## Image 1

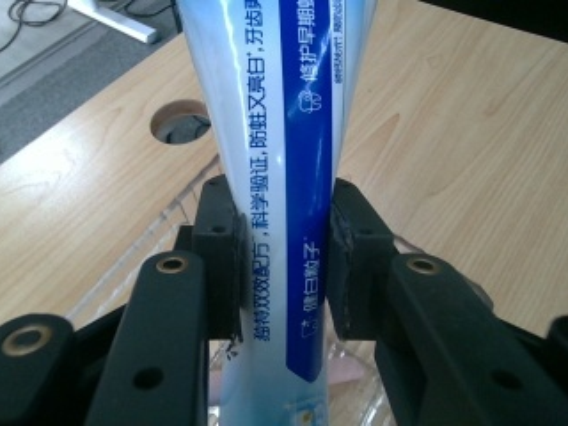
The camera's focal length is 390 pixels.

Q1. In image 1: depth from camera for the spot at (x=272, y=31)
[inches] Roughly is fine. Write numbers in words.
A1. three inches

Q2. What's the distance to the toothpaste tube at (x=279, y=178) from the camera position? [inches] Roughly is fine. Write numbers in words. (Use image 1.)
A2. three inches

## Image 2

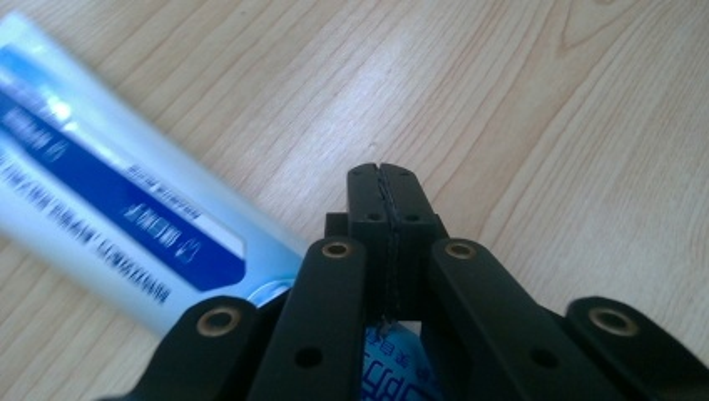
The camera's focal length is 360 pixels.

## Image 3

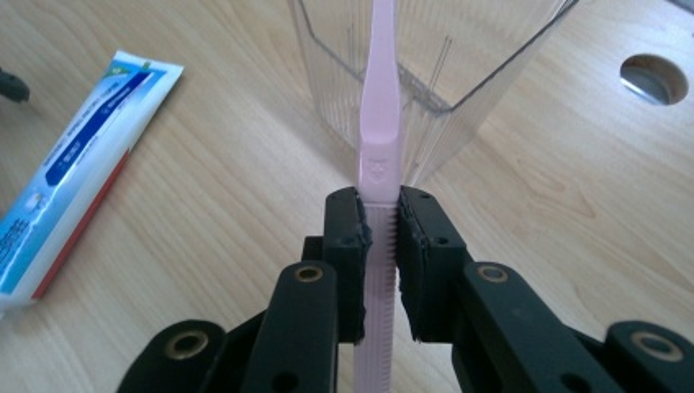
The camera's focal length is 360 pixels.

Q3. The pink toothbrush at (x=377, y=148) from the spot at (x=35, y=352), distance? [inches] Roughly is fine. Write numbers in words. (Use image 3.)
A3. ten inches

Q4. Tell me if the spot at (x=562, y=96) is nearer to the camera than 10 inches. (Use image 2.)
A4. yes

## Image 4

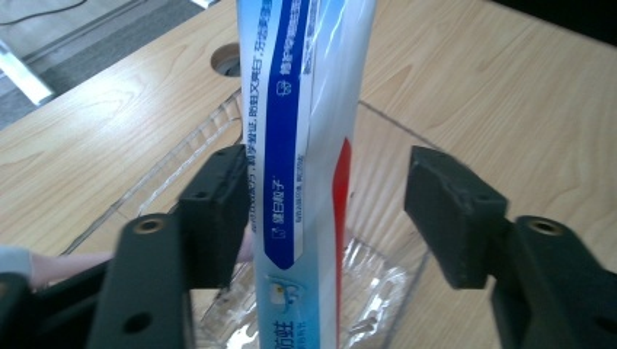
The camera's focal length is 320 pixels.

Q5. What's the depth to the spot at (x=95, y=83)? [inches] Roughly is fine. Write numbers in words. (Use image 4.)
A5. eleven inches

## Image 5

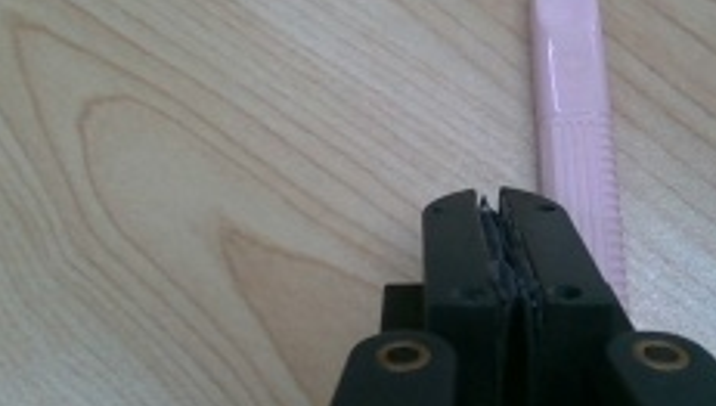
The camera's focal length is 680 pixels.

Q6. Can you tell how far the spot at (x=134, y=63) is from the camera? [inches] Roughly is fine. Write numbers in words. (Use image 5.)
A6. six inches

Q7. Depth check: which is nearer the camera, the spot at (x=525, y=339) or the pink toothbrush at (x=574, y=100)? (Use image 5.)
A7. the spot at (x=525, y=339)

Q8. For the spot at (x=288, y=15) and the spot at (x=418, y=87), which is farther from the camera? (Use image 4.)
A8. the spot at (x=418, y=87)

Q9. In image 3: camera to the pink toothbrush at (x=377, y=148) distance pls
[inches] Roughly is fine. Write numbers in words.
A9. four inches

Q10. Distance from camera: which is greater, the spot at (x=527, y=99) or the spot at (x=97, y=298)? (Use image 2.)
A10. the spot at (x=527, y=99)

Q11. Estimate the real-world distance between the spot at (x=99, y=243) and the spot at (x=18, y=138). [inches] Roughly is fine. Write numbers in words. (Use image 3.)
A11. five inches

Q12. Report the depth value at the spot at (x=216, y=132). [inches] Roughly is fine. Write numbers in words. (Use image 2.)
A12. five inches

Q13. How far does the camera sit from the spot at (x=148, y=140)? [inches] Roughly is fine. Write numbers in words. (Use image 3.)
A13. ten inches

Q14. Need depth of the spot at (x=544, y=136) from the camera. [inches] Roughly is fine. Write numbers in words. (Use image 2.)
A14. five inches

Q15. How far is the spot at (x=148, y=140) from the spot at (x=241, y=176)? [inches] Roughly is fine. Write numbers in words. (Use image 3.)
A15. three inches

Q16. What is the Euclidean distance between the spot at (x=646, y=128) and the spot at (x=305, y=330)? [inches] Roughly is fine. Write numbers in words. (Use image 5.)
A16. three inches

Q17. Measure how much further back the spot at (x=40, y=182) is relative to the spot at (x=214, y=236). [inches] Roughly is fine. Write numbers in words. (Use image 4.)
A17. six inches

